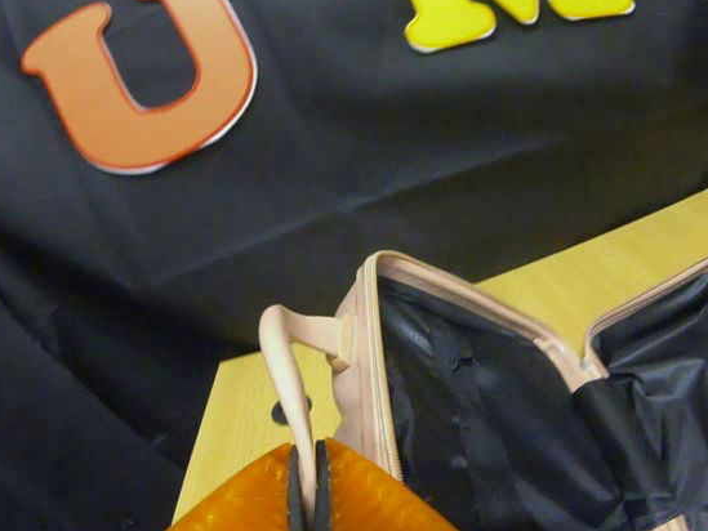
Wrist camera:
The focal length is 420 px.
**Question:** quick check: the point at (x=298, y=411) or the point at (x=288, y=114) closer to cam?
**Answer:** Of the point at (x=298, y=411) and the point at (x=288, y=114), the shallower in depth is the point at (x=298, y=411).

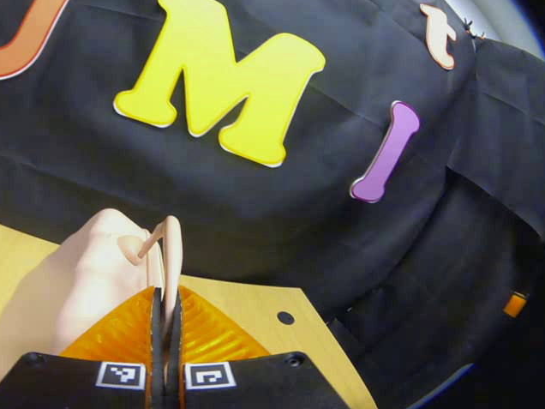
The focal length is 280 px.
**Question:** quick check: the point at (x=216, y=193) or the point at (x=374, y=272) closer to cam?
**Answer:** Of the point at (x=216, y=193) and the point at (x=374, y=272), the shallower in depth is the point at (x=216, y=193).

